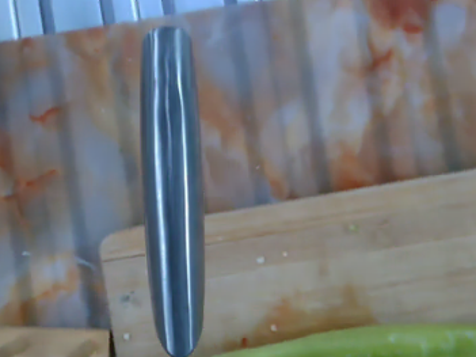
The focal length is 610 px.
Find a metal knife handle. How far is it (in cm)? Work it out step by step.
Location: (170, 92)
Edge pixels: (144, 194), (201, 191)
Span in pixels = √((201 - 144)² + (194 - 191)²) = 57 px
Actual span ≈ 1.5 cm
Depth = focal length · actual span / span in pixels = 610 · 1.5 / 57 = 16.1 cm
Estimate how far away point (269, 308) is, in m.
0.37
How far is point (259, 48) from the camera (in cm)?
39.8
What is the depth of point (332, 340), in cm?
35.2
